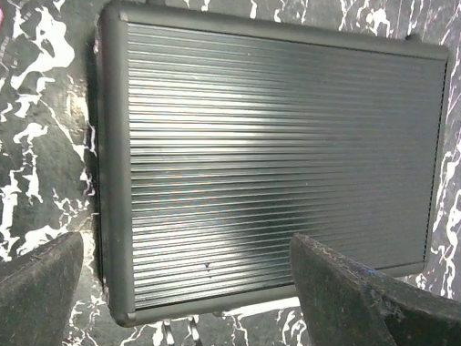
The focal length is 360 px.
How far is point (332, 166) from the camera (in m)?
0.274
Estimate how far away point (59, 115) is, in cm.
25.9
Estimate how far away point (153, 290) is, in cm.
23.6
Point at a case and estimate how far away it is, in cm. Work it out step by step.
Location: (248, 132)
Edges: (272, 22), (272, 300)
Span in the image = 300 - 22 = 278 px
Actual span: about 19.8 cm
Distance from the camera = focal length * actual span / span in the image = 360 * 19.8 / 278 = 25.6 cm
